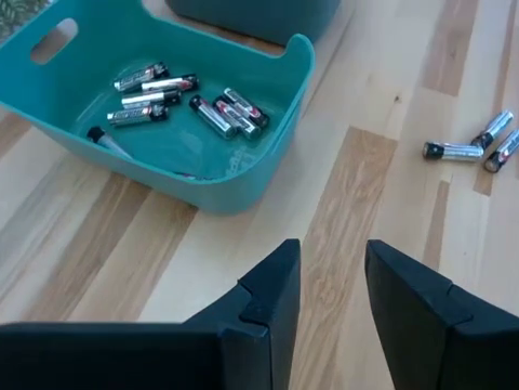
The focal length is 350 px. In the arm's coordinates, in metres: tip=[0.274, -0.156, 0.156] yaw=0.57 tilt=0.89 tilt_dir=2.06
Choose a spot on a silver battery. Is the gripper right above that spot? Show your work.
Silver battery: pixel (439, 151)
Spot straight below the gripper: (294, 340)
Error right in the picture ~ 0.121 m
Error up in the picture ~ 0.149 m
Picture right, in the arm's axes = (cos(yaw), sin(yaw)) = (cos(0.57), sin(0.57)) = (0.842, 0.540)
Picture up, in the arm's axes = (-sin(yaw), cos(yaw)) = (-0.540, 0.842)
Move = error right * picture right + error up * picture up = 0.121 * (0.842, 0.540) + 0.149 * (-0.540, 0.842) = (0.021, 0.191) m
Target = tip + move = (0.274, -0.156) + (0.021, 0.191) = (0.295, 0.035) m
Length of the move = sqrt(0.021**2 + 0.191**2) = 0.192 m
Lined up (within 0.02 m)? 0.192 >= 0.02, so no
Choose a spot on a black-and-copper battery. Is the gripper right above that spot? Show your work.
Black-and-copper battery: pixel (513, 142)
Spot straight below the gripper: (294, 340)
Error right in the picture ~ 0.188 m
Error up in the picture ~ 0.160 m
Picture right, in the arm's axes = (cos(yaw), sin(yaw)) = (cos(0.57), sin(0.57)) = (0.842, 0.540)
Picture up, in the arm's axes = (-sin(yaw), cos(yaw)) = (-0.540, 0.842)
Move = error right * picture right + error up * picture up = 0.188 * (0.842, 0.540) + 0.160 * (-0.540, 0.842) = (0.072, 0.236) m
Target = tip + move = (0.274, -0.156) + (0.072, 0.236) = (0.346, 0.080) m
Length of the move = sqrt(0.072**2 + 0.236**2) = 0.247 m
Lined up (within 0.02 m)? 0.247 >= 0.02, so no
